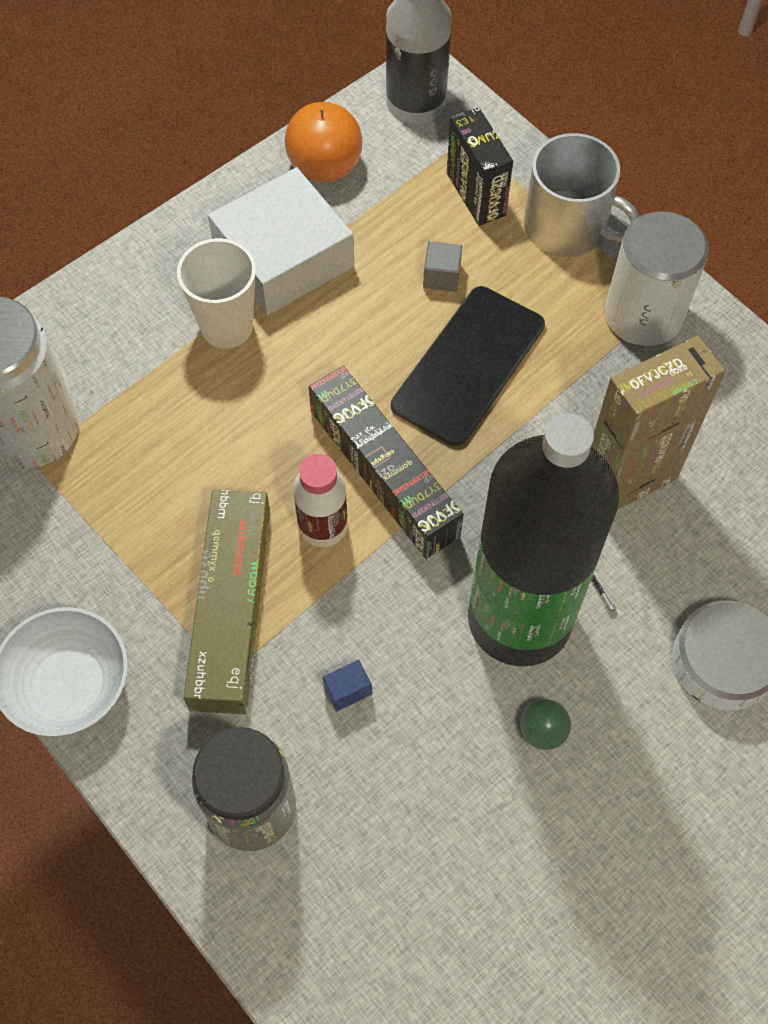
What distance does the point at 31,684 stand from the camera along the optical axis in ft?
3.451

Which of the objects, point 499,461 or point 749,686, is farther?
point 749,686

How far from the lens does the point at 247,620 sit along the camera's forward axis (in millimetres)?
1043

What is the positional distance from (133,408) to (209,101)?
1.529 m

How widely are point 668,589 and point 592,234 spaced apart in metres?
0.354

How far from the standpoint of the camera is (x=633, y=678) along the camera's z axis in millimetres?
1060

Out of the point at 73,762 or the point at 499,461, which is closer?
the point at 499,461

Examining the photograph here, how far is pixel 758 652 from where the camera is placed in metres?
1.034

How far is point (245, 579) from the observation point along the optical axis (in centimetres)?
105.8

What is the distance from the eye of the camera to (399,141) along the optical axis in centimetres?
130.8

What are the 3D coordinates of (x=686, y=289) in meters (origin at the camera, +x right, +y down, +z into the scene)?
(0.263, -0.193, 1.124)

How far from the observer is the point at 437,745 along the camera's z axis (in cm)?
103.5

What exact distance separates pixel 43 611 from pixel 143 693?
0.343 feet

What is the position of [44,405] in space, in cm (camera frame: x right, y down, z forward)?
(-28.1, -8.8, 107.1)

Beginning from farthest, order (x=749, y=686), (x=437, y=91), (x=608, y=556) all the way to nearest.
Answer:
(x=437, y=91), (x=608, y=556), (x=749, y=686)

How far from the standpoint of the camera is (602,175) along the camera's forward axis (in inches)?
48.43

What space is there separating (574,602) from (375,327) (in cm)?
37.5
